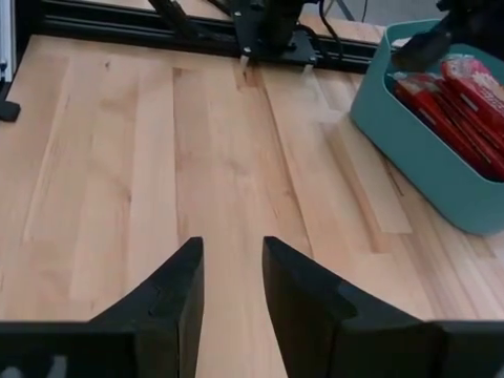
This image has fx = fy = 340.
Which way must you shift to be aligned with the teal basket at (483, 205): left or right? Answer in a sentence. Answer: Relative to the gripper, the teal basket at (483, 205) is on the right.
How far from the camera would you say the teal basket at (483, 205) is, in centimetres? Answer in a sentence. Answer: The z-distance from the camera to the teal basket at (483, 205) is 35.9cm.
